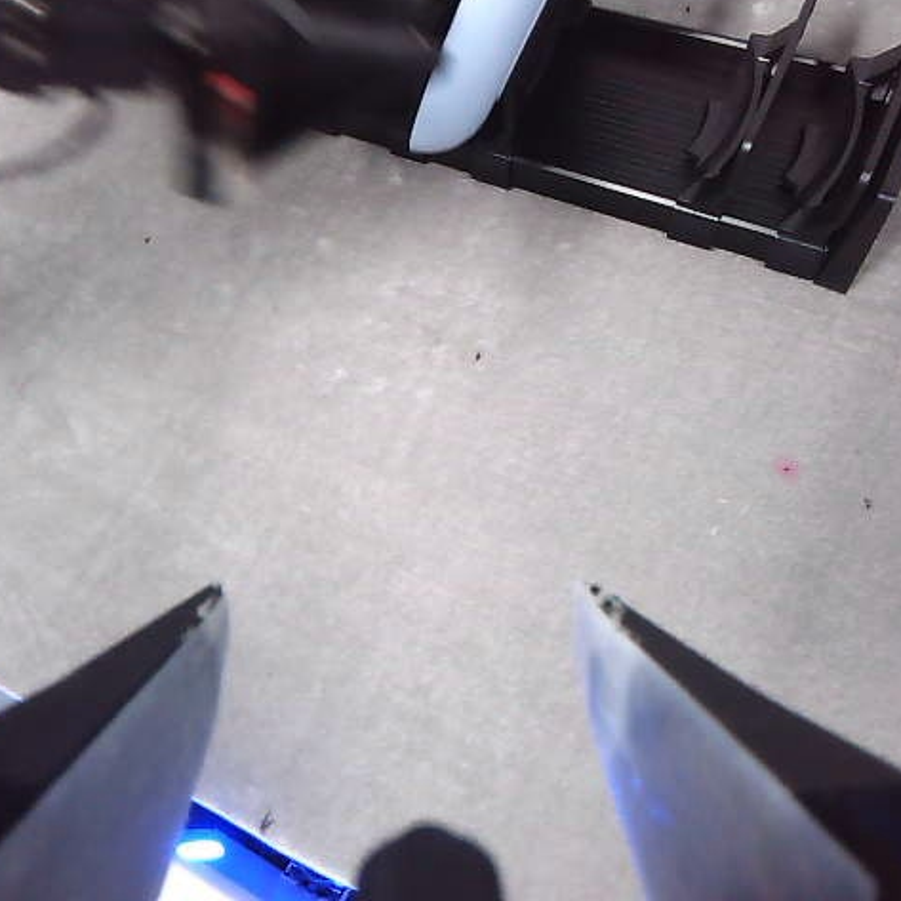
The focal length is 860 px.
- the blue plate at pixel x=469, y=65 forward distance from tips along the gripper's axis: 11 inches
- Tool tip up/down in camera frame to the blue plate at pixel x=469, y=65: Up
- axial distance tip to the rack at pixel x=783, y=159: 14 inches
